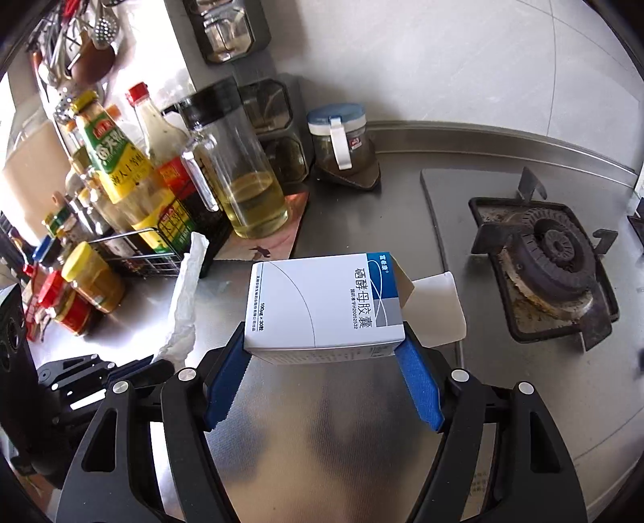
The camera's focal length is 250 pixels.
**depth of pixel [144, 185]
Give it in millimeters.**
209 millimeters.

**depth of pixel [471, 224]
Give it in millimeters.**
249 millimeters.

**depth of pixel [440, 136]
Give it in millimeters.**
357 millimeters.

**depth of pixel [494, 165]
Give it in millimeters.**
330 millimeters.

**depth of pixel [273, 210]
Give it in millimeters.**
293 millimeters.

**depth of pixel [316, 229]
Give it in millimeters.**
307 millimeters.

